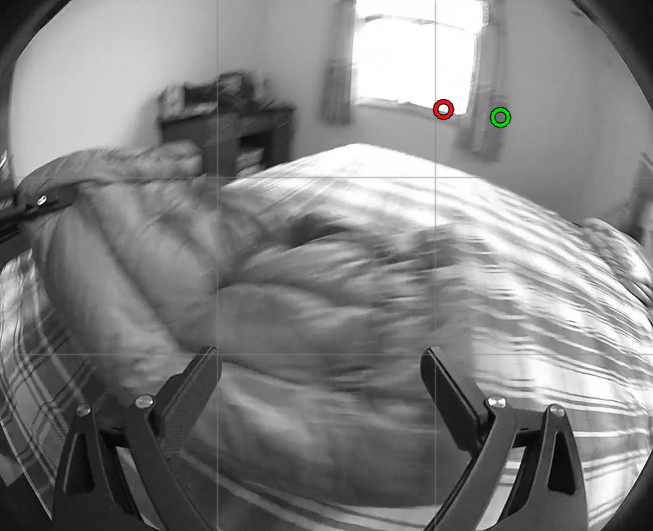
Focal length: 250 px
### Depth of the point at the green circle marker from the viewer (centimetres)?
128 cm

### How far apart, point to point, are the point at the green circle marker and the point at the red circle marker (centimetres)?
52 cm

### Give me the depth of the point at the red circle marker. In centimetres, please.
160 cm

